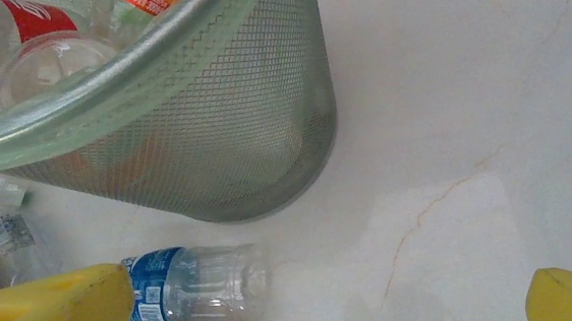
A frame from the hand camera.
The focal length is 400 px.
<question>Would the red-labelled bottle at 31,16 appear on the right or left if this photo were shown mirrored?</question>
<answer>right</answer>
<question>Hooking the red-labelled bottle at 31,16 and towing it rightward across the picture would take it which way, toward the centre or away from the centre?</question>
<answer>toward the centre</answer>
